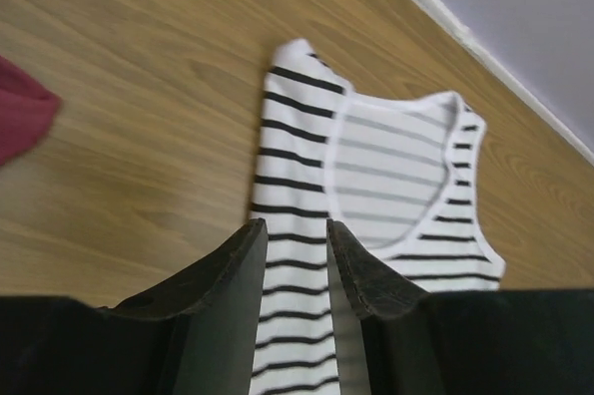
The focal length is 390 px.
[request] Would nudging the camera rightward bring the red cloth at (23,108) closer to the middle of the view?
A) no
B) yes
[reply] A
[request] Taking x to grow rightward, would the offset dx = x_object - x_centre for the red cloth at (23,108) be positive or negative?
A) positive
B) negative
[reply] B
